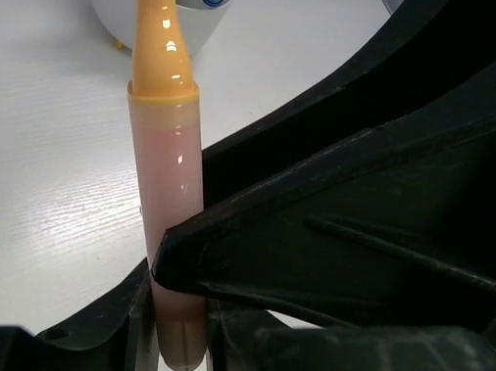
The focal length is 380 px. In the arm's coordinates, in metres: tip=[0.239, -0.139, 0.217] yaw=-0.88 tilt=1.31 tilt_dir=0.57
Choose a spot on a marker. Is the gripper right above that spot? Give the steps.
Marker: pixel (163, 92)
Spot straight below the gripper: (182, 262)
Error right in the image: about -0.034 m
Error up in the image: about 0.011 m
Image right, in the arm's axes = (cos(yaw), sin(yaw)) = (cos(-0.88), sin(-0.88)) = (0.637, -0.771)
Image up, in the arm's axes = (-sin(yaw), cos(yaw)) = (0.771, 0.637)
Move = error right * image right + error up * image up = -0.034 * (0.637, -0.771) + 0.011 * (0.771, 0.637) = (-0.013, 0.033) m
Goal = tip + move = (0.239, -0.139) + (-0.013, 0.033) = (0.226, -0.106) m
Length of the move = sqrt((-0.013)^2 + 0.033^2) = 0.035 m
Lined up (within 0.02 m)? 0.035 >= 0.02, so no
